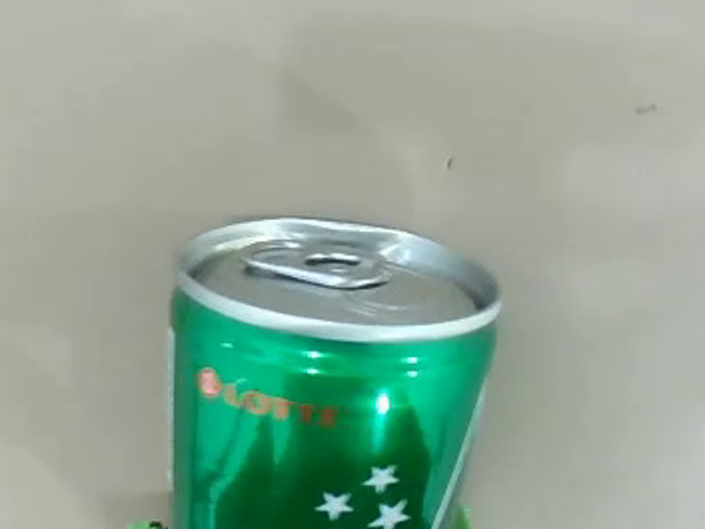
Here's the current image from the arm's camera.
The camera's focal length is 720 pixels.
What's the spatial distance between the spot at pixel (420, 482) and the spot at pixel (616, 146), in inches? 2.9 in
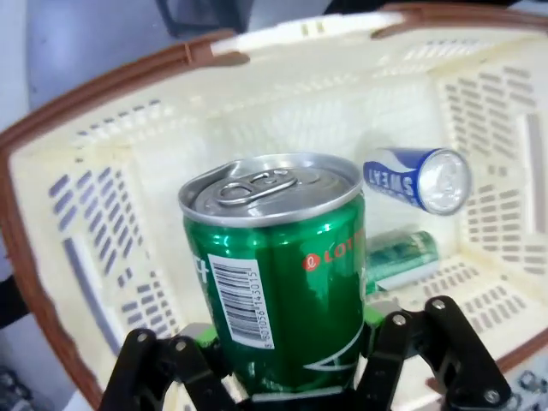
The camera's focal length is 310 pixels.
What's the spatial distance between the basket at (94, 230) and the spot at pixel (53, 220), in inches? 2.0 in
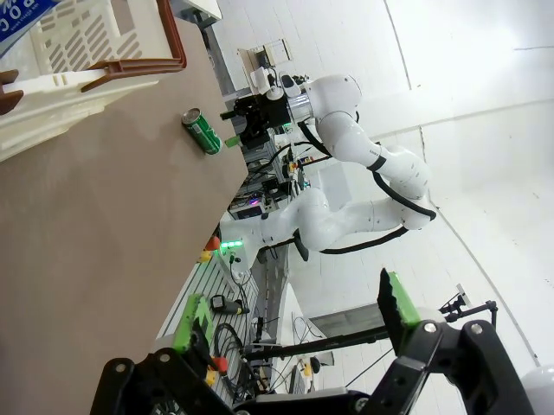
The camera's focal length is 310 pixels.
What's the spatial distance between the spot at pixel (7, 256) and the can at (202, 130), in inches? 22.4 in
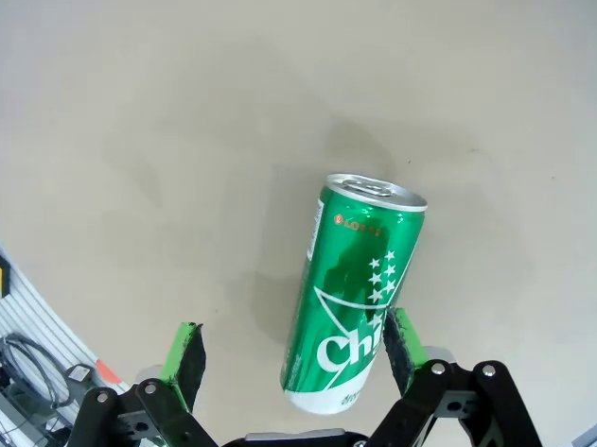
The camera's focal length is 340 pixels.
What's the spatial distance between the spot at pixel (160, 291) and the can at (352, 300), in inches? 5.5 in
